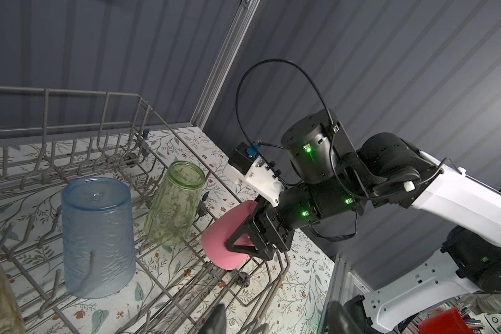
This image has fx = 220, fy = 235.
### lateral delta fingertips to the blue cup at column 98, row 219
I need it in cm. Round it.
21 centimetres left

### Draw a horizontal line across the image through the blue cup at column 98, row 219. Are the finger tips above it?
no

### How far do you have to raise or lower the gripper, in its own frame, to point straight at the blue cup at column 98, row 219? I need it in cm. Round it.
5 centimetres down

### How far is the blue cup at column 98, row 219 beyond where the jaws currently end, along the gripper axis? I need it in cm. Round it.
approx. 15 centimetres

